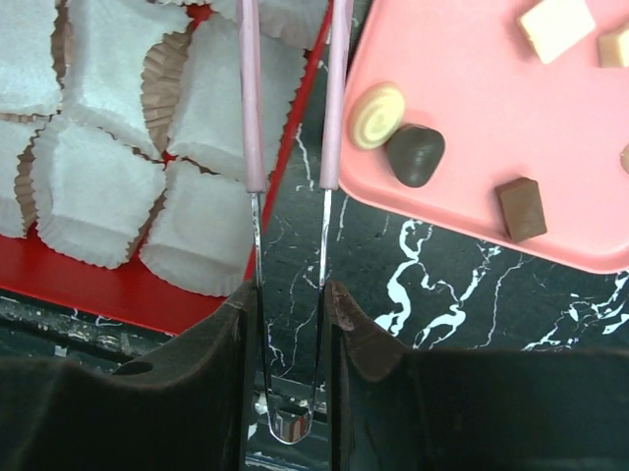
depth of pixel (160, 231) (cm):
27
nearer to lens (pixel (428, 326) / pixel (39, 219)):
pixel (39, 219)
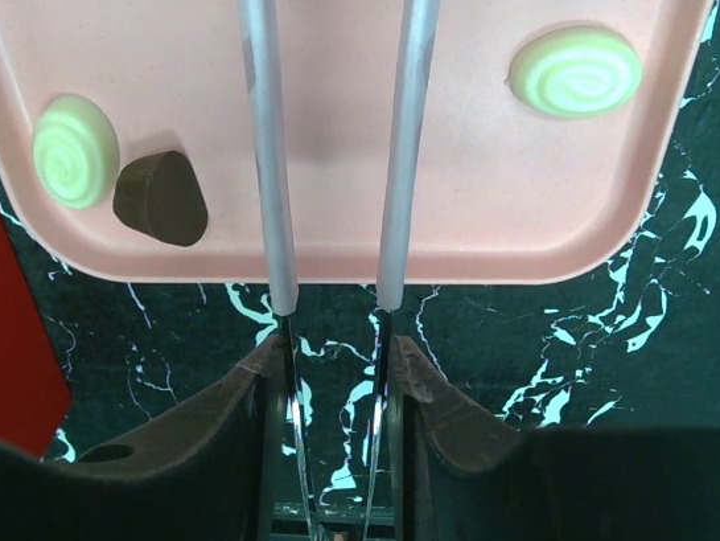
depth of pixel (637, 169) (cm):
19
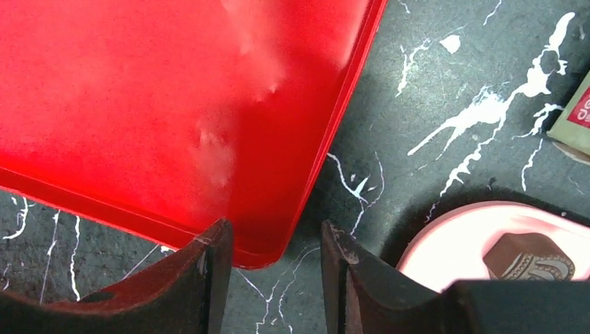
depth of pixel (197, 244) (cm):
11
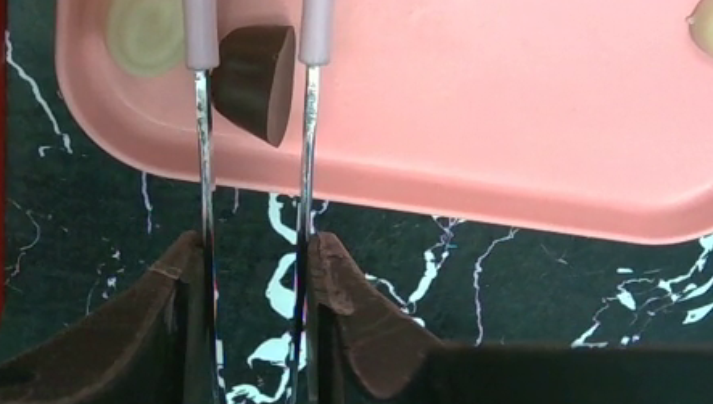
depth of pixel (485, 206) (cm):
23
